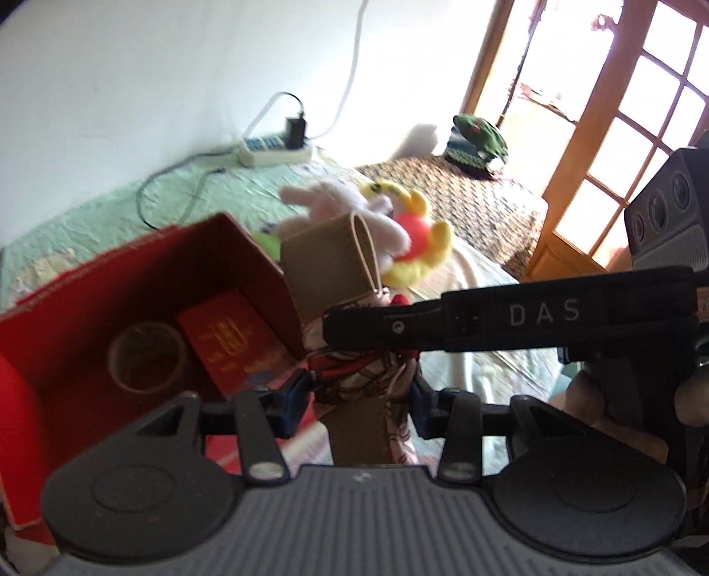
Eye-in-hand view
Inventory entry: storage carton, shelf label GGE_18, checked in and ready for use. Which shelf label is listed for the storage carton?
The shelf label is GGE_18.

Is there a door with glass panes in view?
Yes, on the right.

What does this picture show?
A gripper's view of a patterned item held next to an open red container in a bright room.

Which one is more distant from the lens: the spot at pixel (475, 160) or the small red booklet located at (231, 341)? Reply in plain English.
It's the spot at pixel (475, 160).

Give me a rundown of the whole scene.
A black gripper is holding a brown and red patterned item beside an open red box with a clear round object and a red item inside. Behind it are plush toys and a power strip with a black plug on a light patterned cloth. A wooden door with glass panes stands open at the right, and another black device marked DAS reaches in from that side.

